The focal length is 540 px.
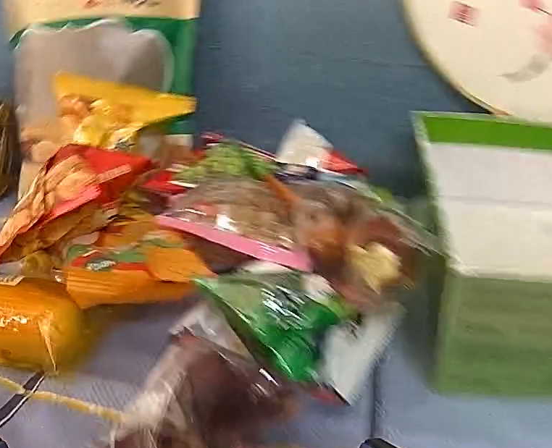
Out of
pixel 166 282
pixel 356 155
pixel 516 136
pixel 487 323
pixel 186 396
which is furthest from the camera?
pixel 356 155

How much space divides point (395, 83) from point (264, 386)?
27.5 centimetres

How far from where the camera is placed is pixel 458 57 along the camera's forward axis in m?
0.366

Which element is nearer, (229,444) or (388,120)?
(229,444)

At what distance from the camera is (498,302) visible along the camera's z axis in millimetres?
194

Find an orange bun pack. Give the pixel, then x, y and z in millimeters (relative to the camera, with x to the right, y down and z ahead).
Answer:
(3, 323), at (-122, 43, 217)

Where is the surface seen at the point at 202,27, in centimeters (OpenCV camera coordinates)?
(-5.3, -15.7, 40.3)

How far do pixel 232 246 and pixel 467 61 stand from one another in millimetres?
233

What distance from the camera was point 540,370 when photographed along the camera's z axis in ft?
0.675

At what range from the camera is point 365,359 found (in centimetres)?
22.9

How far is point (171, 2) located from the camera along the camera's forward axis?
36.7 centimetres

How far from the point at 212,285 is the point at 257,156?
5.36 inches

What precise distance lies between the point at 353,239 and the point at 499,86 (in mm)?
195

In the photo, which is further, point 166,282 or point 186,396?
point 166,282

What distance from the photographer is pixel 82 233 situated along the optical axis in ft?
0.829

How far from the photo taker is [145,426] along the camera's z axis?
0.521ft

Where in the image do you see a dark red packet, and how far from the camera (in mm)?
[184,439], 160 mm

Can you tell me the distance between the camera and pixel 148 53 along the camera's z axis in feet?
1.217

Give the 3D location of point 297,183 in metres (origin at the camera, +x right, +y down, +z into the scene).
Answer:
(0.013, -0.024, 0.314)
